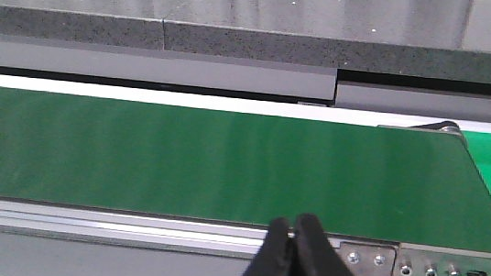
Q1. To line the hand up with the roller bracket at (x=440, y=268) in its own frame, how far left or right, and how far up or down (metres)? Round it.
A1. Right 0.09 m and down 0.10 m.

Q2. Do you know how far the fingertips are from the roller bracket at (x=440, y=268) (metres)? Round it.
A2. 0.18 m.

